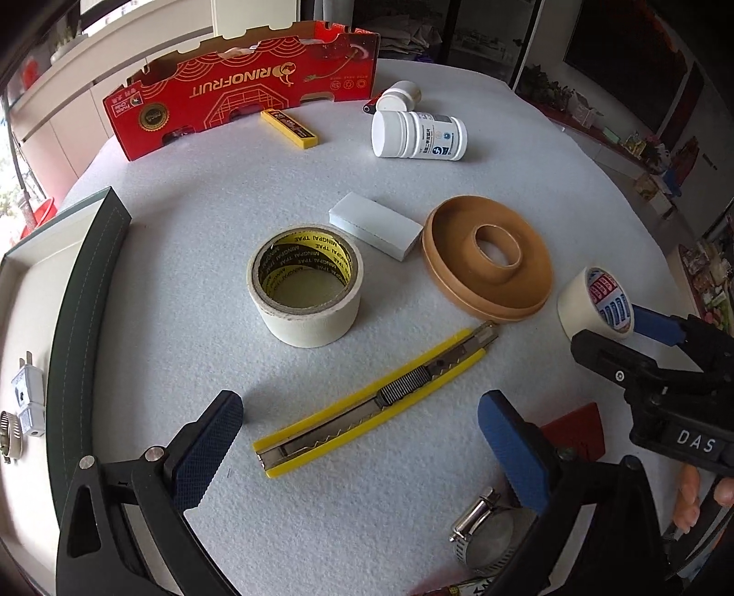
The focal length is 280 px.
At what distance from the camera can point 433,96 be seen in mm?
284

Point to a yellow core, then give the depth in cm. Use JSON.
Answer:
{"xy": [305, 284], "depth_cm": 13.8}

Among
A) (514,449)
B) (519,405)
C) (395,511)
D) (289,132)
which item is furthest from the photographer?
(289,132)

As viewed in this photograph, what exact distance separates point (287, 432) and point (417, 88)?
0.32 metres

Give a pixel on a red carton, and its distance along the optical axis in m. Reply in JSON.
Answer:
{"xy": [243, 87], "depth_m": 0.192}

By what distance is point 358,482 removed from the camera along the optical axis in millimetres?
99

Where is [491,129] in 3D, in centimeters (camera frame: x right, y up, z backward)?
(15.3, 21.5, -25.3)

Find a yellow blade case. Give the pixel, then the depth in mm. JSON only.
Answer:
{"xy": [289, 128], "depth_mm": 197}

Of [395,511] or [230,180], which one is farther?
[230,180]

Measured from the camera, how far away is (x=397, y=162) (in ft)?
0.63

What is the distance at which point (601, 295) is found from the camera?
0.14 meters

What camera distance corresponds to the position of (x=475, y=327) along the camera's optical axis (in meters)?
0.14

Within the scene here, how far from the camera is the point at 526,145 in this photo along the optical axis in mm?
248

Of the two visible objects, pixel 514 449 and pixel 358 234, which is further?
pixel 358 234

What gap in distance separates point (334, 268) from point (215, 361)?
72mm

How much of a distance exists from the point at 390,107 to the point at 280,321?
0.755 feet

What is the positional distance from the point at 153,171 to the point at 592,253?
395 millimetres

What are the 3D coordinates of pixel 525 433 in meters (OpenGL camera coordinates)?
(0.053, -0.038, -0.073)

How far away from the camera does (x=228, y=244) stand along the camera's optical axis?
0.15m

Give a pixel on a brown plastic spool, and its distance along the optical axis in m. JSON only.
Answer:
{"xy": [489, 263], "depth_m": 0.134}

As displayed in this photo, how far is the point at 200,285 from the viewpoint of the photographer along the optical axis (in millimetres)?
134

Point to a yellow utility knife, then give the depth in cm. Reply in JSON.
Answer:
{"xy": [375, 397], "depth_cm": 11.2}

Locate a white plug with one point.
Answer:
(27, 401)
